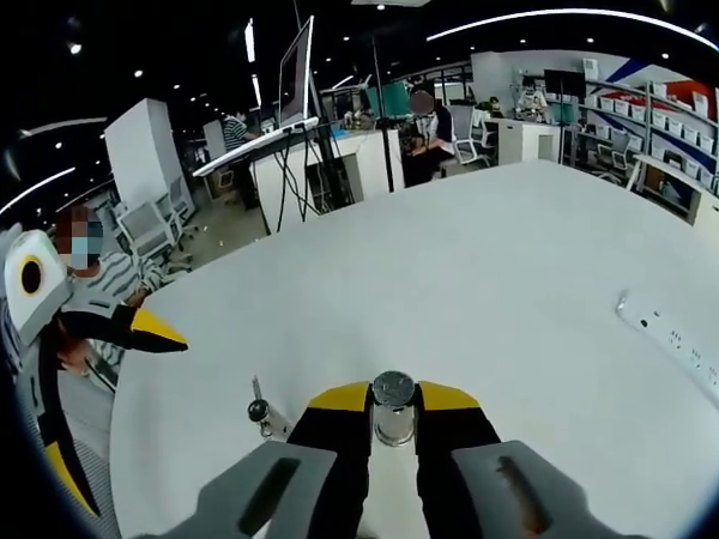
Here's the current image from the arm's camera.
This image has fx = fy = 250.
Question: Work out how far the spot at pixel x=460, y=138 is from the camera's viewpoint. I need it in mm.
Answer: About 2049 millimeters.

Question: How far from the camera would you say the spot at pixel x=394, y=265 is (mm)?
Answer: About 292 millimeters.

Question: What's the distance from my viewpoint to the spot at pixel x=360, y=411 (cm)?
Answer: About 8.6 centimeters.

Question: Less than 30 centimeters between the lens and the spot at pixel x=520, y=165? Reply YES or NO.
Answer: NO.

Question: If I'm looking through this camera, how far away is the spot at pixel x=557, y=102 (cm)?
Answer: About 229.1 centimeters.

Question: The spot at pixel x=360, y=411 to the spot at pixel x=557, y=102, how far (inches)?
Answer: About 177.1 inches.

